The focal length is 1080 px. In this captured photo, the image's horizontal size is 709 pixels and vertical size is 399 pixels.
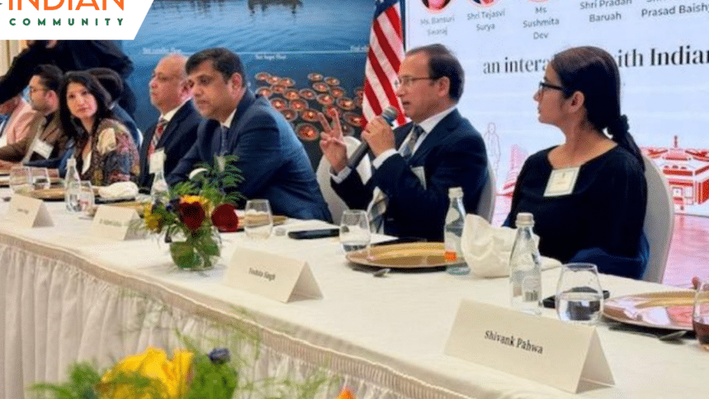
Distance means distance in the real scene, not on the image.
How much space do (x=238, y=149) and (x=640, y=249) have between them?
5.81ft

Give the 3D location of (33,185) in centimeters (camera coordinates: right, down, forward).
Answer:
(-127, -6, 425)

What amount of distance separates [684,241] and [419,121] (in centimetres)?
132

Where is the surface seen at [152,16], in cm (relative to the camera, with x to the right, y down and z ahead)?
(-124, -111, 659)

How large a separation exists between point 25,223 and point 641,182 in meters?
1.81

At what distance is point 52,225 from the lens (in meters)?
3.26

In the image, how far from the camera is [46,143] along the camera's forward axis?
622cm

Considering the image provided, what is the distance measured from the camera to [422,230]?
3.26m

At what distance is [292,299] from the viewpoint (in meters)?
1.92

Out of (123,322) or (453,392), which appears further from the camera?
(123,322)

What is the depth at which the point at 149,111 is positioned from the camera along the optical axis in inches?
265

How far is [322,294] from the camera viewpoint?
6.40 ft

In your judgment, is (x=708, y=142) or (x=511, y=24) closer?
(x=708, y=142)

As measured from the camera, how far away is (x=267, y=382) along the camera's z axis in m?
1.03

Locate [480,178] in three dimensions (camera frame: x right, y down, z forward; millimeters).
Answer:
(382, -65, 3252)

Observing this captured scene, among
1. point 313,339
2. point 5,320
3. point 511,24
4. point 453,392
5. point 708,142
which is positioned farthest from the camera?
point 511,24

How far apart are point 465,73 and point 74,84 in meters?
1.87

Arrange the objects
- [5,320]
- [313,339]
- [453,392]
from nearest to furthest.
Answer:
[453,392]
[313,339]
[5,320]

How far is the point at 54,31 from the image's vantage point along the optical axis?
6.98 m

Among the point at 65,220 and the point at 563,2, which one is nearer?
the point at 65,220

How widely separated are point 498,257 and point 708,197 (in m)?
2.19

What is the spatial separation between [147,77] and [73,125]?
1429 millimetres

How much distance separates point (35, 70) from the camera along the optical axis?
718 cm
